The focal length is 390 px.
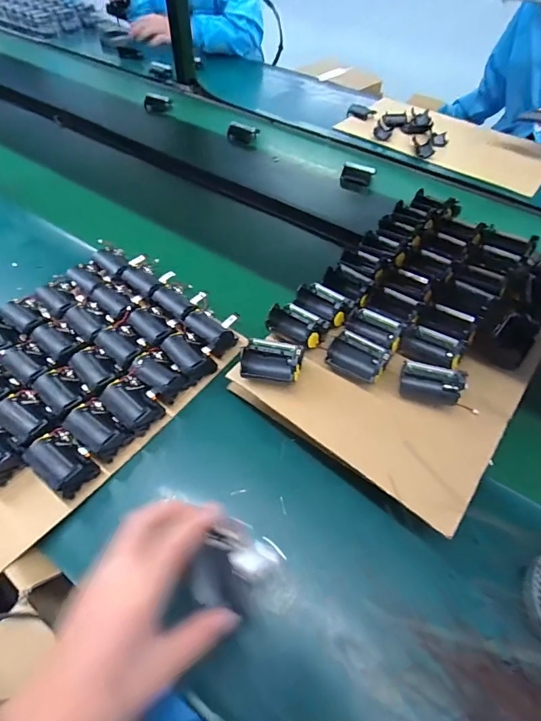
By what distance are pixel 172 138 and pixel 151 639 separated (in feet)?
3.93

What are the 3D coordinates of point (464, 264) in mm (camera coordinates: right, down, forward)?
(293, -145, 595)

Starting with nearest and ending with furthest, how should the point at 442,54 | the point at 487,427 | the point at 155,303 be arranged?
the point at 487,427 < the point at 155,303 < the point at 442,54

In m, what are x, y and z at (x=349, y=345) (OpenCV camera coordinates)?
(0.100, -0.018, 0.500)

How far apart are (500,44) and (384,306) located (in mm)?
1198

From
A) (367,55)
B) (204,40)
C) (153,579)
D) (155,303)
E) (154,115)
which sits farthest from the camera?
(367,55)

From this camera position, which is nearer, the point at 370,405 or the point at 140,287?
the point at 370,405

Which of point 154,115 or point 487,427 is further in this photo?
point 154,115

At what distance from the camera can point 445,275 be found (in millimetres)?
580

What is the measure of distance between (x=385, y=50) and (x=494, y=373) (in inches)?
71.52

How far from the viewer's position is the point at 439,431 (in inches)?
17.75

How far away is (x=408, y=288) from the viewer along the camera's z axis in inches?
22.09

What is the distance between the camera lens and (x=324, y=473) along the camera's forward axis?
483 mm

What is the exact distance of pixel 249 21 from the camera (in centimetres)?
129.2

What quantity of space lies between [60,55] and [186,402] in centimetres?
153.1

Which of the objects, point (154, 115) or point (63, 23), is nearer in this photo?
point (154, 115)

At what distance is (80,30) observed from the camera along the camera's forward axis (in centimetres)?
143.8

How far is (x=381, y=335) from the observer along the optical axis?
528 mm

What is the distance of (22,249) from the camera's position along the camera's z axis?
69.4 centimetres

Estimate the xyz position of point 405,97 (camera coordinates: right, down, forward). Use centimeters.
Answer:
(59.5, -116.2, 174.1)

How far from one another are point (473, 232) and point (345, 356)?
315 mm

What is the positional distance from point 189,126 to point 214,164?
0.12 metres

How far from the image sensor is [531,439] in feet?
1.99
